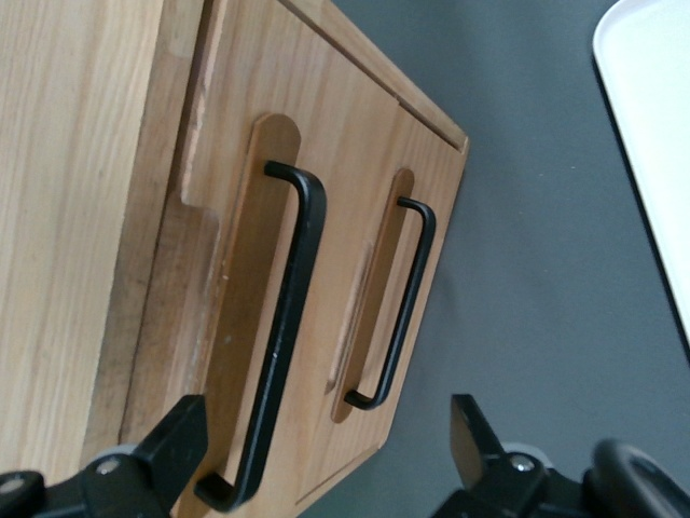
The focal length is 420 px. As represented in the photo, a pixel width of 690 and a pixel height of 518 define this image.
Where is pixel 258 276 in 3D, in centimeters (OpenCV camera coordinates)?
(-4.4, 0.8, 20.1)

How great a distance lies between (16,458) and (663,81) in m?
0.495

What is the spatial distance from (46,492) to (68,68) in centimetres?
15.4

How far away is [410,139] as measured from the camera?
0.305 m

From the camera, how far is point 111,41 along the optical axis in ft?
0.488

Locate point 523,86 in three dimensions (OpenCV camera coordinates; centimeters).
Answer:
(16.7, -16.6, 39.6)

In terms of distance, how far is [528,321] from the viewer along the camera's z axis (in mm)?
394

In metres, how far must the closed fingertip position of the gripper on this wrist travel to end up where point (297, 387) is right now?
0.123

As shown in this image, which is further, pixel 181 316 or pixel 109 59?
pixel 181 316

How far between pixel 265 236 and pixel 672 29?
374 mm

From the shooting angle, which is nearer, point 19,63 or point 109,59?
point 109,59

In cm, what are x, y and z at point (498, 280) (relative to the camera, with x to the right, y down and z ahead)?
(14.6, 2.0, 40.9)

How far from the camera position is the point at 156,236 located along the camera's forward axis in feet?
0.524

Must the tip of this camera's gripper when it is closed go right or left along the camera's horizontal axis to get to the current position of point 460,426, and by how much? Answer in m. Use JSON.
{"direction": "right", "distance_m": 0.042}

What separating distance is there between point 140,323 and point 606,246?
0.366m

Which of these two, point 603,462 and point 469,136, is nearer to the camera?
point 603,462

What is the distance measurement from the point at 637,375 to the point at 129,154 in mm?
401

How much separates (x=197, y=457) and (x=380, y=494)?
41.0cm

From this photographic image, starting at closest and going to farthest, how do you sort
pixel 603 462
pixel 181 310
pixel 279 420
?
pixel 603 462
pixel 181 310
pixel 279 420

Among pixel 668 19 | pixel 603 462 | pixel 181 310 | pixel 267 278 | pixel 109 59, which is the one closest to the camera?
pixel 603 462

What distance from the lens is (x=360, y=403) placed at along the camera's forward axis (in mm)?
328

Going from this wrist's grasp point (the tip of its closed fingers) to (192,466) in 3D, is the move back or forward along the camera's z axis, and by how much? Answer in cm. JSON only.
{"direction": "back", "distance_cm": 2.5}

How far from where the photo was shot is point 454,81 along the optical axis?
1.419 feet

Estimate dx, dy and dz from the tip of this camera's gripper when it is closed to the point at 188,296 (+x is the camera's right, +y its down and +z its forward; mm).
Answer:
(-60, -37, 23)

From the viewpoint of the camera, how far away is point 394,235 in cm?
32.1

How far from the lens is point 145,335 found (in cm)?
16.5

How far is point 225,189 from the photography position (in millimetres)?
174
